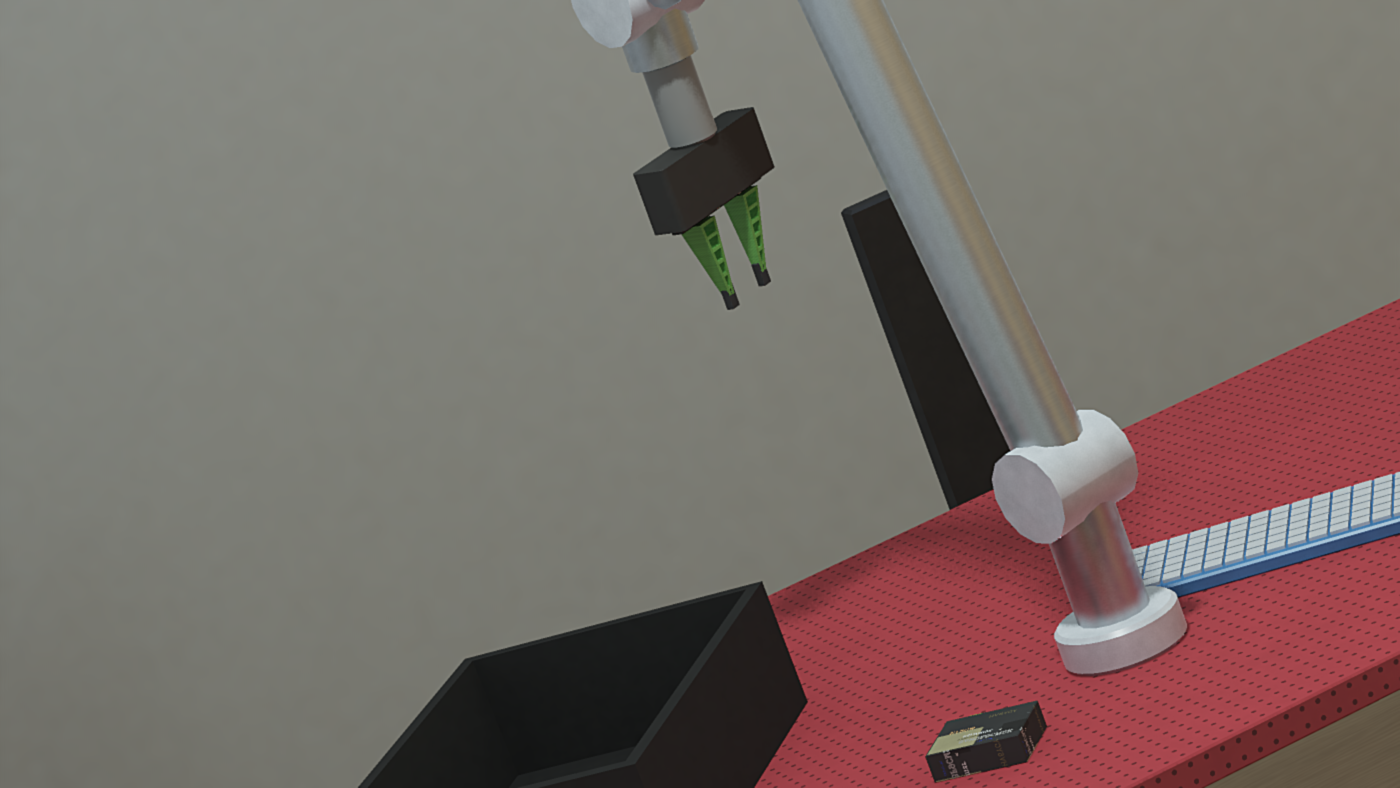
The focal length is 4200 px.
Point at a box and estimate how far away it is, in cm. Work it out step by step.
Pixel: (986, 741)
Edges: (926, 755), (1046, 727)
Size in the image = sqrt((1046 - 926)^2 + (755 - 727)^2) = 123 px
True size: about 10.4 cm
Depth = focal length * true size / size in the image = 4200 * 10.4 / 123 = 355.1 cm
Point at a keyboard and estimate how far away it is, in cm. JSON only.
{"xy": [1274, 538], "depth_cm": 366.4}
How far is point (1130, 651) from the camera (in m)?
3.524
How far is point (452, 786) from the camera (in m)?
3.716
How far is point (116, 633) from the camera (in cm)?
613.7
